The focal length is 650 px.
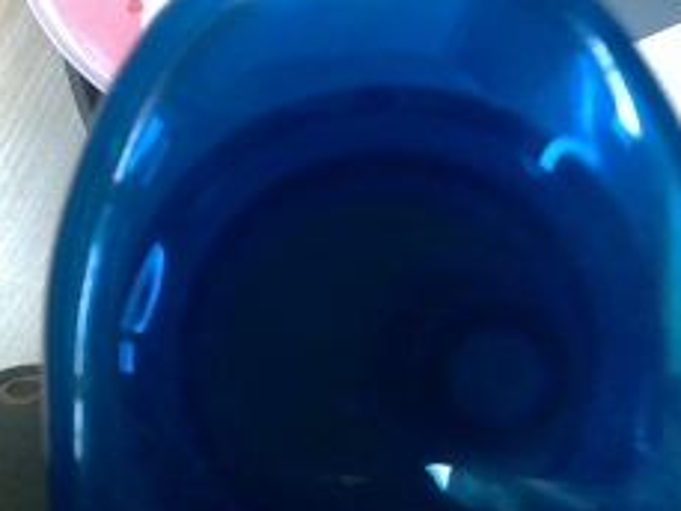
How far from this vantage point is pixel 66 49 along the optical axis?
0.381ft

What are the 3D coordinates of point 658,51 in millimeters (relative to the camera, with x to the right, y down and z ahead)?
(92, -59, 203)

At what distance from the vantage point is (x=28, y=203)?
0.187 metres

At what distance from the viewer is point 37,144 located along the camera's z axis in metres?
0.187

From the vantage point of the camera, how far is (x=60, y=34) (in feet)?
0.381

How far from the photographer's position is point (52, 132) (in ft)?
0.613

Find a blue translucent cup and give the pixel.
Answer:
(391, 295)

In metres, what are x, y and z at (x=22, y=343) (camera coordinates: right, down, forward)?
(-0.098, 0.027, 0.187)

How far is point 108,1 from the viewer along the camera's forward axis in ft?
0.386

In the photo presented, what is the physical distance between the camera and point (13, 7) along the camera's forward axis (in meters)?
0.185

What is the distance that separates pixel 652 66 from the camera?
20.3 cm
